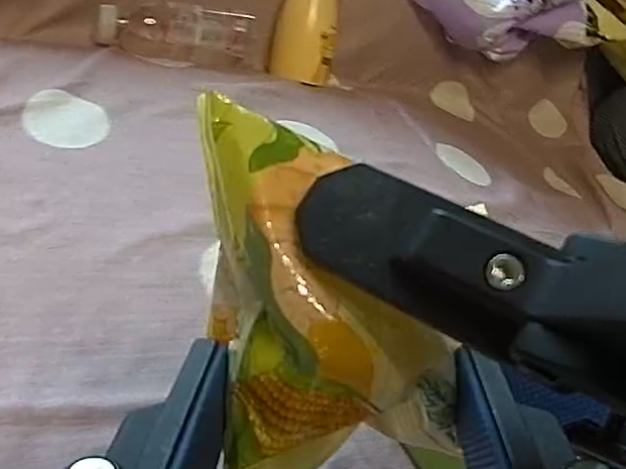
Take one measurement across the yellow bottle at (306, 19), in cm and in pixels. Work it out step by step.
Actual size ≈ 7.0 cm
Endpoints: (276, 15), (338, 25)
Apparent size = √((338 − 276)² + (25 − 15)²) = 63 px
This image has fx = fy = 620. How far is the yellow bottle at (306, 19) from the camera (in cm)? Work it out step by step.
Distance = focal length × actual size / apparent size = 620 × 7.0 / 63 = 68.9 cm
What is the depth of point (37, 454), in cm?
22.2
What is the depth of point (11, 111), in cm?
39.6
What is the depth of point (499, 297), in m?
0.08
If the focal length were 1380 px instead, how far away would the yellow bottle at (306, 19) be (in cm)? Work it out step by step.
Distance = focal length × actual size / apparent size = 1380 × 7.0 / 63 = 153.3 cm
